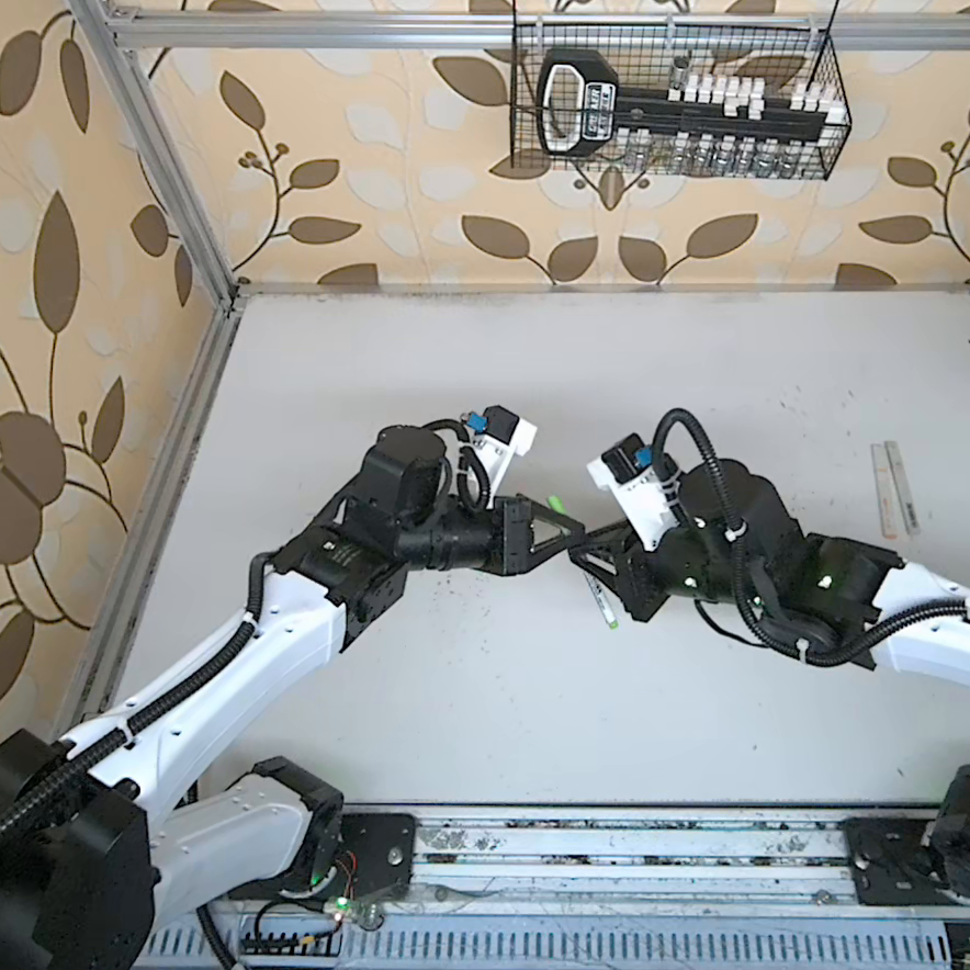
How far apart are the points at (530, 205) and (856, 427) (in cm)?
54.9
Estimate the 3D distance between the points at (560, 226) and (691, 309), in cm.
23.5
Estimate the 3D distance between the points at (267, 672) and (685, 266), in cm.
90.3
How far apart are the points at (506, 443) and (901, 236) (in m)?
0.77
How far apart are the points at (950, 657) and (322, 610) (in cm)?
41.6
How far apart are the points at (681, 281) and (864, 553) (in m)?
0.73
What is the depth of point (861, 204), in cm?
115.0
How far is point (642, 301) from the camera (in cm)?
123.6
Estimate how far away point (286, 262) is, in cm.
125.9
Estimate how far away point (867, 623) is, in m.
0.54
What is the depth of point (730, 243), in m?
1.22
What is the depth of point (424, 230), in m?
1.20
